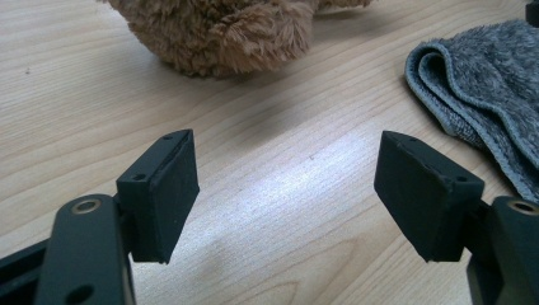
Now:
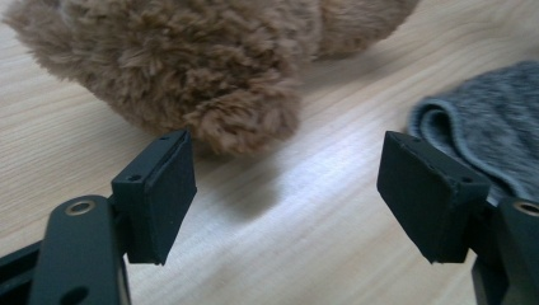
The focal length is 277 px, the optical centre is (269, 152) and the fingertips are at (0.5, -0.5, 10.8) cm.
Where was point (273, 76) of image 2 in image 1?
out of view
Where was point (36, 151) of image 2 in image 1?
[63, 82]
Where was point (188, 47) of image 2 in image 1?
out of view
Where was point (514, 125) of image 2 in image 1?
[501, 69]
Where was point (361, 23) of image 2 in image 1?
out of view
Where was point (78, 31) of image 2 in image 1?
out of view
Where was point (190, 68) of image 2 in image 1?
out of view
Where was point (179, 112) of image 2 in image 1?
[205, 27]
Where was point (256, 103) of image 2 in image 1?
[276, 14]
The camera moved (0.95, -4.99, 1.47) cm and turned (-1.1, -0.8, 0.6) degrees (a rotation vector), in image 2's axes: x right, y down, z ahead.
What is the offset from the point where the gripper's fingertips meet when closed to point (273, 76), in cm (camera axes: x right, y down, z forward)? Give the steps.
In image 1: out of view, so can't triangulate
Estimated depth ≈ 12.5 cm
Right of the camera = (x - centre x) × depth / focal length = (273 - 269) × 12.5 / 277 = 0.2 cm
Down from the camera = (y - centre y) × depth / focal length = (76 - 152) × 12.5 / 277 = -3.4 cm
Offset = (right, down, depth) - fingertips = (0.2, -3.4, 12.5) - (0.5, -0.5, 10.8) = (-0.3, -2.9, 1.7) cm
Between the fingers? no
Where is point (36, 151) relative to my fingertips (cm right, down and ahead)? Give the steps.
In image 1: (63, 82)
Lens distortion: small
With the camera's turn undone = (63, 82) rotated by (1.1, 0.8, -0.6) degrees = (67, 79)
Disparity in y = 79 - 151 = -72 px
Pixels from centre = 79 - 152 = -73 px
Depth = (focal length × move down - pixels from centre × move ahead) / disparity = (277 × (-4.99) - (-73) × 1.47) / (-72) = (-1382.23 - (-107.31)) / (-72) = -1274.92 / (-72) = 17.7 cm
Right of the camera ≈ -15.1 cm
Down from the camera ≈ -0.1 cm
Offset = (right, down, depth) - fingertips = (-15.1, -0.1, 17.7) - (0.5, -0.5, 10.8) = (-15.6, 0.4, 6.9) cm
Between the fingers? no
